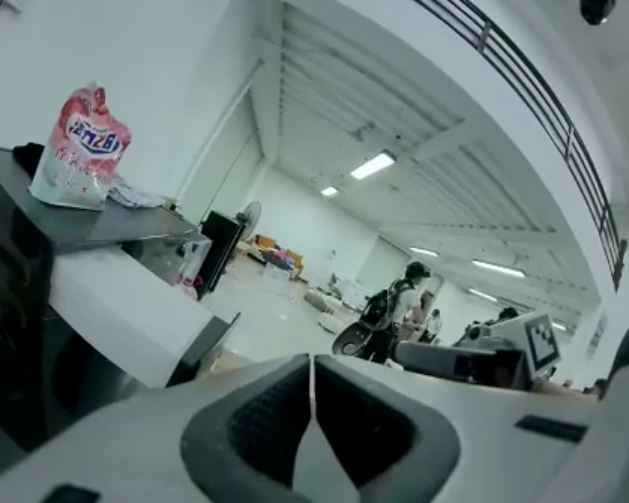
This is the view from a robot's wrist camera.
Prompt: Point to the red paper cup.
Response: Not visible.

Prompt: Where in the image can you see the drawer?
Response: <123, 307>

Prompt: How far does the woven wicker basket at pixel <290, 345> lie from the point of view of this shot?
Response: Not found.

